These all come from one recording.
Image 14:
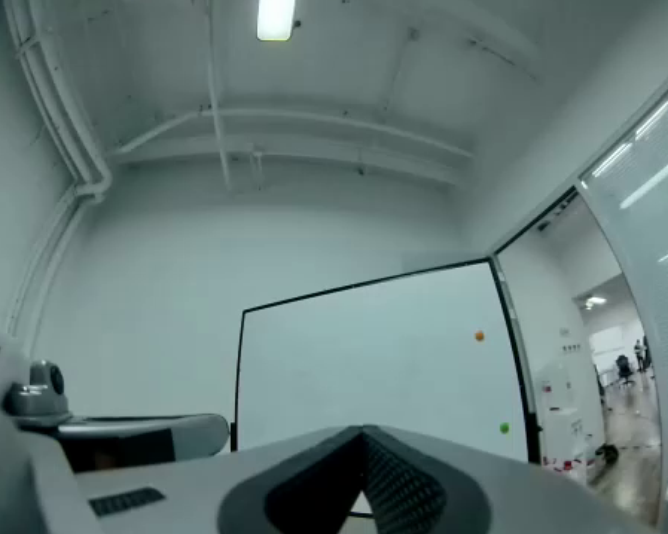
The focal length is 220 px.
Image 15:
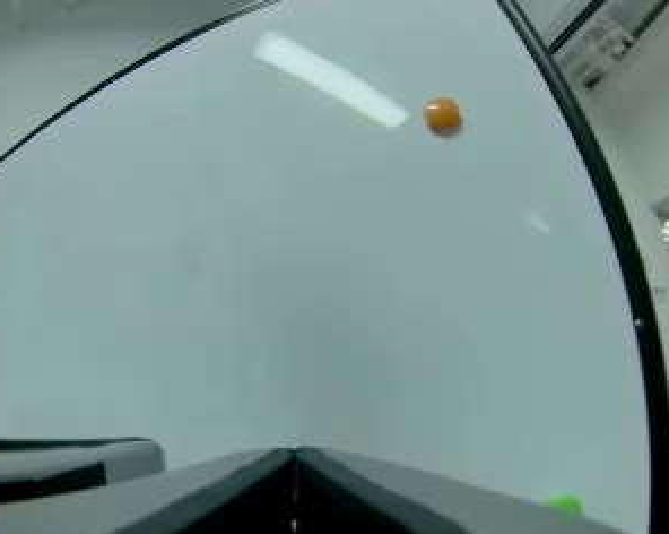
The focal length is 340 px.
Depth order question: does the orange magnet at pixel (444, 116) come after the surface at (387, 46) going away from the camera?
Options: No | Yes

No

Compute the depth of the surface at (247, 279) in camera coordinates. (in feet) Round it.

1 foot.

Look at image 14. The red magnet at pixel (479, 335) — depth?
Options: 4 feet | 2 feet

2 feet

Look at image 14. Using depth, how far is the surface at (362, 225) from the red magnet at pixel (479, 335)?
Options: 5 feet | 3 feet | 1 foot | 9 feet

5 feet

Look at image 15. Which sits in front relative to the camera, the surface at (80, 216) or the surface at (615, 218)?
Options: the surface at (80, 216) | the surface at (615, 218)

the surface at (615, 218)

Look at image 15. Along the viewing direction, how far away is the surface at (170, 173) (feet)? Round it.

1 foot.

